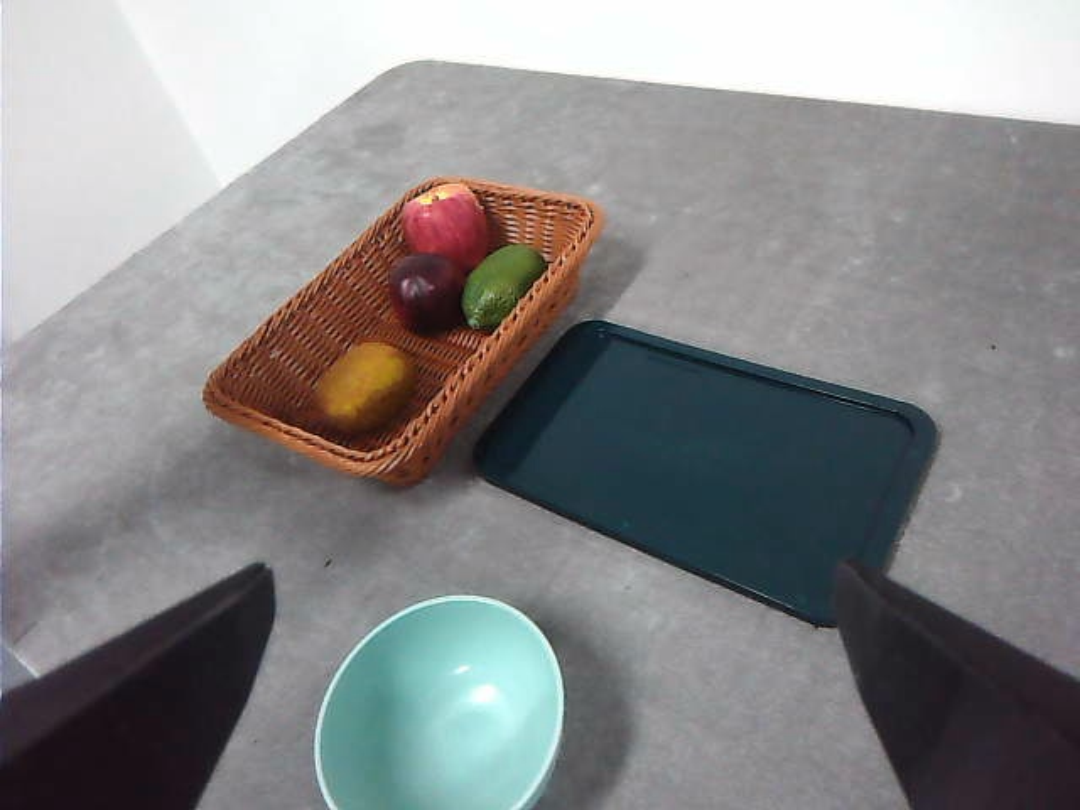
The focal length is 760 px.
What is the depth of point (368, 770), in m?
0.367
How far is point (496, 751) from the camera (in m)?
0.390
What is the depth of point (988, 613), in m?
0.392
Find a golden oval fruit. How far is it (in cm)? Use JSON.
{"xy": [365, 387], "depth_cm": 52.5}
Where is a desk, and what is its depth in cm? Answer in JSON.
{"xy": [810, 203], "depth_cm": 64.6}
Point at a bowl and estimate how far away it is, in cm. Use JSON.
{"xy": [439, 707], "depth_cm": 40.7}
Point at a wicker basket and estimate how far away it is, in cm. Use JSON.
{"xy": [287, 390], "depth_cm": 59.0}
